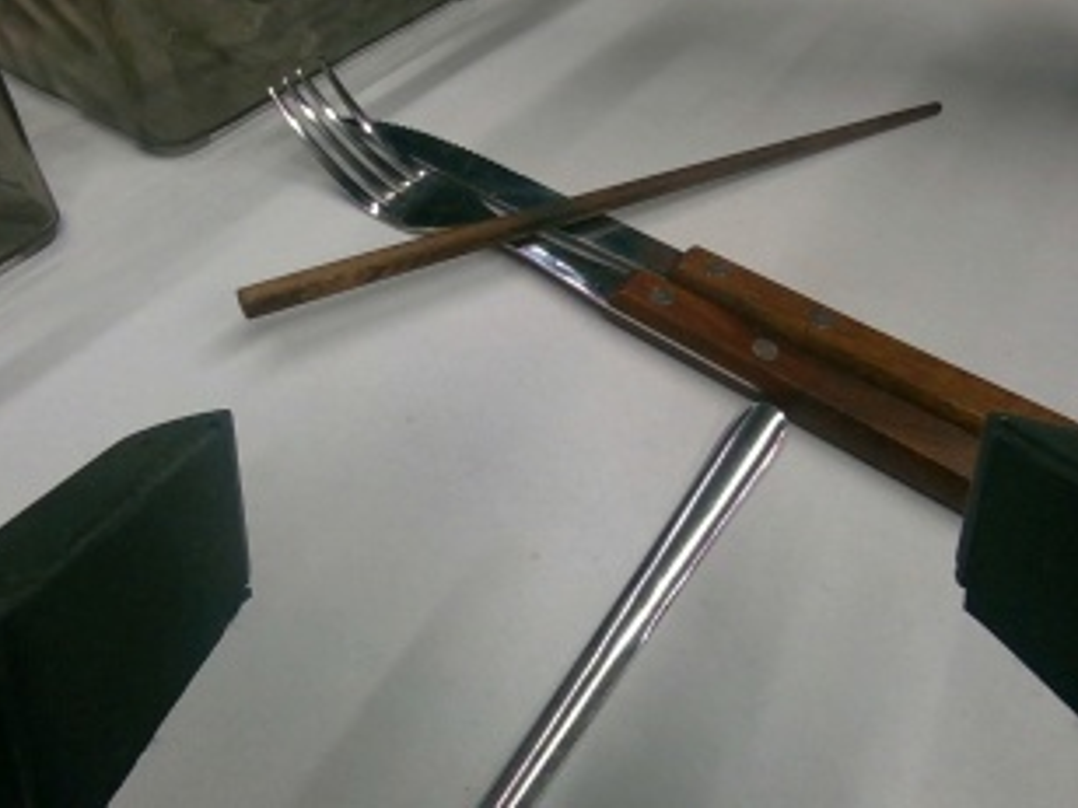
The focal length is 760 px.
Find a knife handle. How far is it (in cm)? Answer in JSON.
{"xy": [904, 438], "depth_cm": 15.7}
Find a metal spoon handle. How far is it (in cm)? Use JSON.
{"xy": [747, 449], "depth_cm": 16.3}
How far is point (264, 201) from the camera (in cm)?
19.6
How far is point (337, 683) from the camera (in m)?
0.123
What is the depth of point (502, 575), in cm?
13.9
